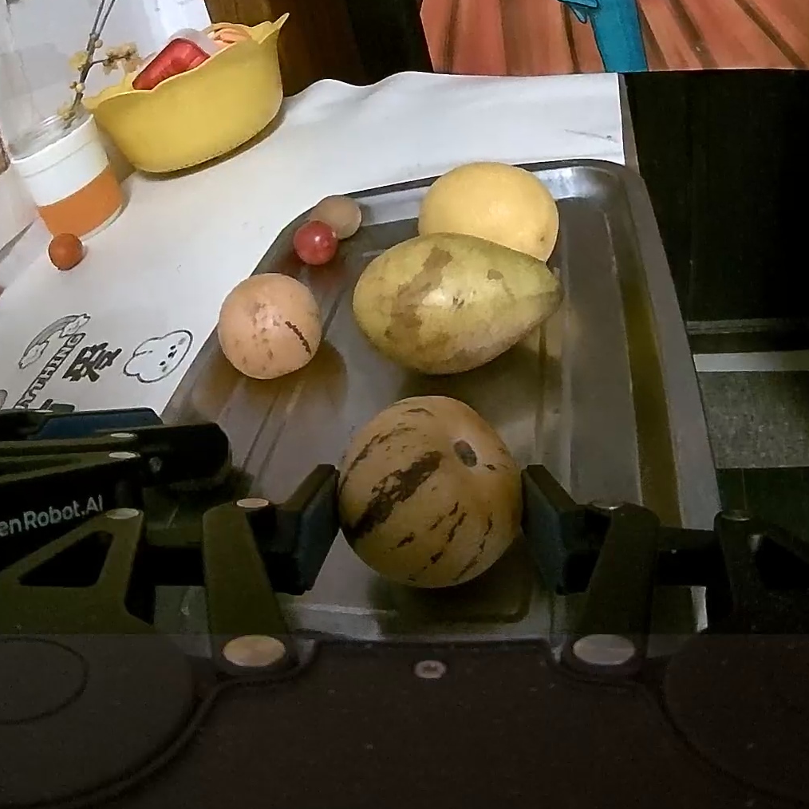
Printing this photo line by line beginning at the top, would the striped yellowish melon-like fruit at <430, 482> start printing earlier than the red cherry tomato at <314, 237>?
No.
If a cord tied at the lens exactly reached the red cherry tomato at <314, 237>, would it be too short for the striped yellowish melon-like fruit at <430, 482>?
No.
